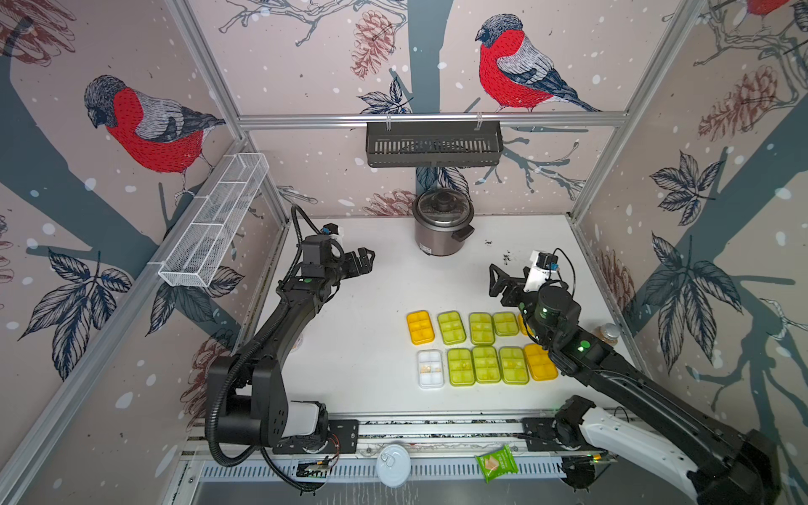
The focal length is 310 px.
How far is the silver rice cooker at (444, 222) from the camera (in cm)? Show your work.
Real size ≈ 25.0 cm
Edge pixels: (442, 187), (445, 256)
Size in pixels = √((445 - 442)² + (256 - 187)²) = 69 px
Distance from the camera = focal length · real size / size in pixels = 310 · 25.0 / 69 = 112.3 cm
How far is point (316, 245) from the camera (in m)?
0.656
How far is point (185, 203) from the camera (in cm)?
76.8
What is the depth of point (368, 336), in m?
0.924
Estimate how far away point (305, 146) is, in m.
1.047
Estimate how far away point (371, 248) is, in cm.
113.0
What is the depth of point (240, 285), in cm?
99.5
